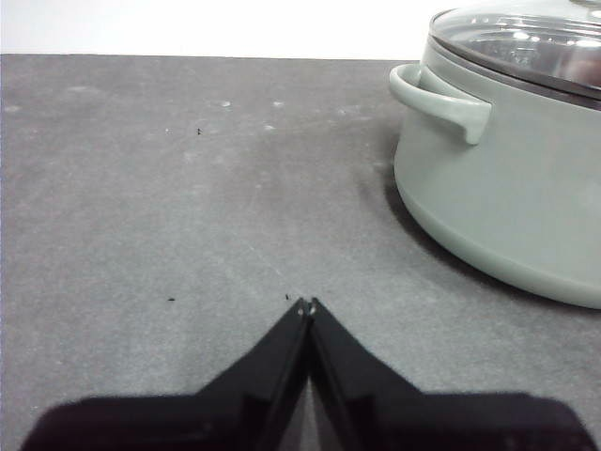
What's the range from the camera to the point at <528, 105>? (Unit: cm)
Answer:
21.7 centimeters from the camera.
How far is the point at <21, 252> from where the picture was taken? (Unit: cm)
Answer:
That's 29.0 centimeters.
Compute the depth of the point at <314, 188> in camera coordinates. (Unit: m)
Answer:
That's 0.380 meters.
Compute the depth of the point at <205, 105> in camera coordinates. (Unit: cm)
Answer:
Around 51.8 centimeters.
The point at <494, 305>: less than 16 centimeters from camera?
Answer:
nope
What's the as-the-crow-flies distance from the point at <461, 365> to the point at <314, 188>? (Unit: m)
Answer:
approx 0.197 meters
